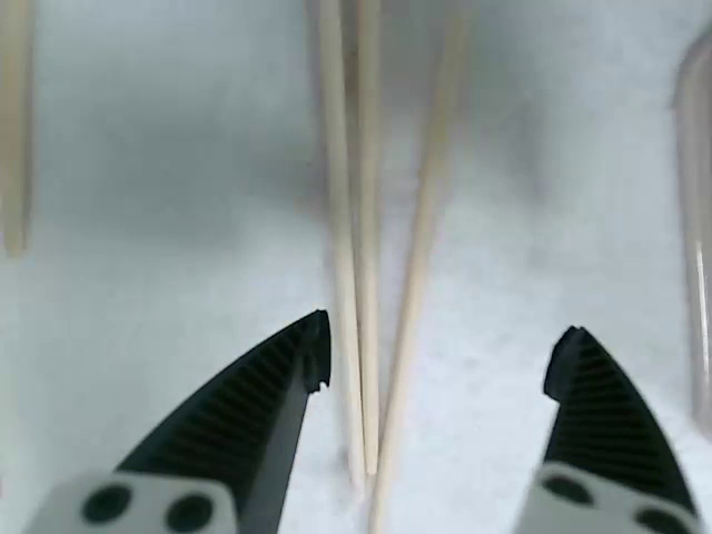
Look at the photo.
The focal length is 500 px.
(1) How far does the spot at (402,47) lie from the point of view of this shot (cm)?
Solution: From the lens, the spot at (402,47) is about 13.5 cm away.
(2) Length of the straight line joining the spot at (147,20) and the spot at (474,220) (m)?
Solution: The spot at (147,20) and the spot at (474,220) are 0.104 m apart.
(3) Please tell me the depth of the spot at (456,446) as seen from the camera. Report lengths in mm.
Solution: The spot at (456,446) is at a depth of 177 mm.
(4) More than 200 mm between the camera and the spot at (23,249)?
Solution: No.
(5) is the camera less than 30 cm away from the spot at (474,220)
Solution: Yes.
